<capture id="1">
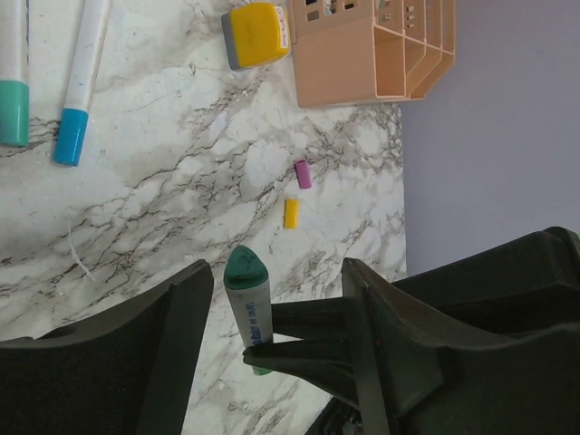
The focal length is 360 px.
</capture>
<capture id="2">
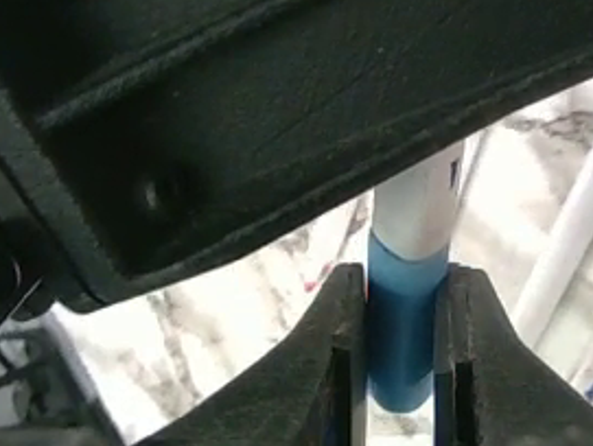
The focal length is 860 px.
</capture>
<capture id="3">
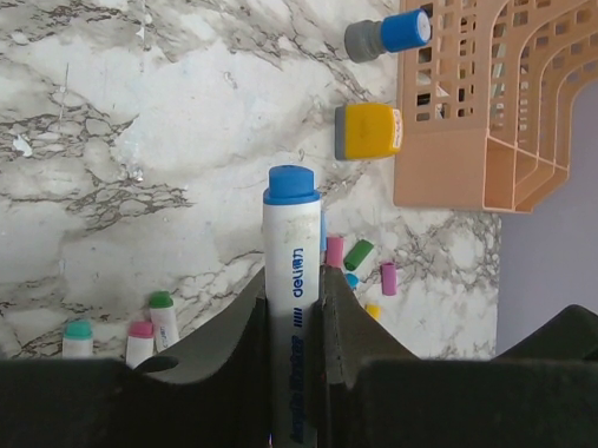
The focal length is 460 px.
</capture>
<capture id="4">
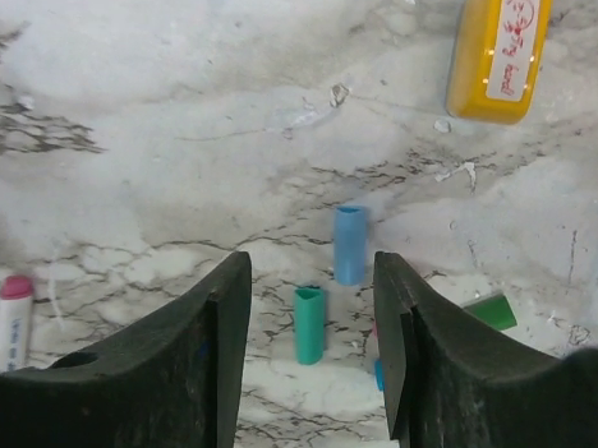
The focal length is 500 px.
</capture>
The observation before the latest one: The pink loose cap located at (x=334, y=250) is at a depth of 36.7 centimeters.
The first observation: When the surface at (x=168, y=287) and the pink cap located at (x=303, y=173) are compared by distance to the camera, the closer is the surface at (x=168, y=287).
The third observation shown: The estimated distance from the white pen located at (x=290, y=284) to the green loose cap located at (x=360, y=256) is 28.9 centimeters.
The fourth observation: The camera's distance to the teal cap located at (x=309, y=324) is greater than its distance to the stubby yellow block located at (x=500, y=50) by 7.9 centimeters.
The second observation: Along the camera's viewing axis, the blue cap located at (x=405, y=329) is 13.4 centimeters out.
